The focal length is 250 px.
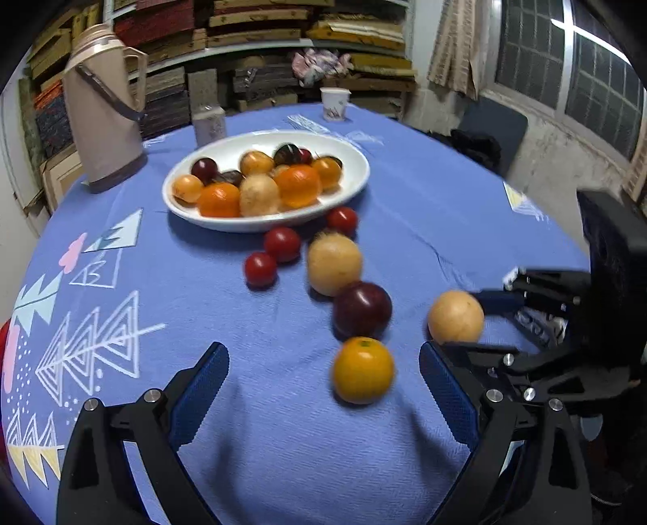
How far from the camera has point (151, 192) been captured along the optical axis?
0.302 meters

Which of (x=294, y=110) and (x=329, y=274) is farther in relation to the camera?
(x=294, y=110)

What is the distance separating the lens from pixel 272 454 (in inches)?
4.40

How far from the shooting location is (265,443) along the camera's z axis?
0.382 feet

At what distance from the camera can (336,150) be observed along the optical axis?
0.333 meters

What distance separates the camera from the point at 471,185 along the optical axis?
1.103 ft

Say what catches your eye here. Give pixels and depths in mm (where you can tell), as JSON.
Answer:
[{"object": "orange", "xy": [363, 370], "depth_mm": 118}, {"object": "white oval plate", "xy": [356, 178]}, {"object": "tan pear", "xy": [334, 263], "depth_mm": 165}, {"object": "tan round fruit", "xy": [456, 316], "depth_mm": 146}, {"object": "dark plum", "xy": [362, 310], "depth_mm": 146}, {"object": "paper cup", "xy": [336, 103], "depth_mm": 495}]

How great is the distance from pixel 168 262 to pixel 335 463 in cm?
22.1

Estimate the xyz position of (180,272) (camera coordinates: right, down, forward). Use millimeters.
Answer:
(-132, -3, 201)

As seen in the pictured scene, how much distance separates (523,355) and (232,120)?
2.458ft

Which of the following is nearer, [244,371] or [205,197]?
[244,371]

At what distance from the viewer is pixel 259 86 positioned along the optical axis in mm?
1083

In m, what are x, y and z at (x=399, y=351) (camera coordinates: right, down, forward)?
(0.052, 0.052, 0.160)

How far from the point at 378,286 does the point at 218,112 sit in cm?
43.3

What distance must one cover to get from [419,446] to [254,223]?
0.201 m

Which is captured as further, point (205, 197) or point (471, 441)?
point (205, 197)

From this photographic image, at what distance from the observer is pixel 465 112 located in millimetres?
1083

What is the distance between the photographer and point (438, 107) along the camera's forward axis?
1.301 metres
